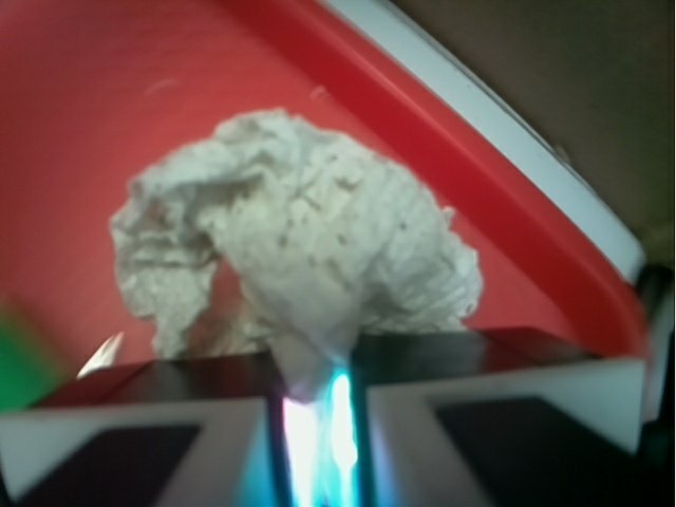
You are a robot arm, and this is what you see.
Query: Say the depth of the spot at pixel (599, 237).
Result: 13.4 cm
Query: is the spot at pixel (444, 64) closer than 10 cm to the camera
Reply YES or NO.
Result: NO
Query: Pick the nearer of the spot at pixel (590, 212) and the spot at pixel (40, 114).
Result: the spot at pixel (40, 114)
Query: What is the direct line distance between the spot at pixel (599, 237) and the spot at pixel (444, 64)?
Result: 9.3 cm
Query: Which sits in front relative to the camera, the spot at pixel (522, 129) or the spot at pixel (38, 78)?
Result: the spot at pixel (38, 78)
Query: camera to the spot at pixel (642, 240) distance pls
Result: 13.6 cm
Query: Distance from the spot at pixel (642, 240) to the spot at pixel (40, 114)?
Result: 23.6 cm
